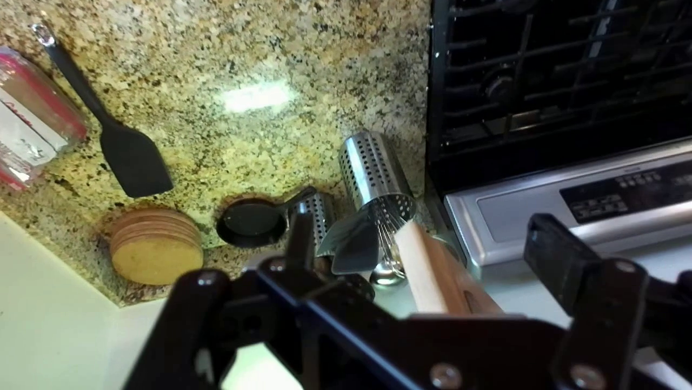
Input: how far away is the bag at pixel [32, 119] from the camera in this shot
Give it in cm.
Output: Around 62.0 cm
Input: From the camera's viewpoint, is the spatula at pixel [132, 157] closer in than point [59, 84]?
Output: No
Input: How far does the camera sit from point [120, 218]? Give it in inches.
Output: Around 35.5 in
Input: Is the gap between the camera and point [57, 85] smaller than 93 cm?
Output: Yes
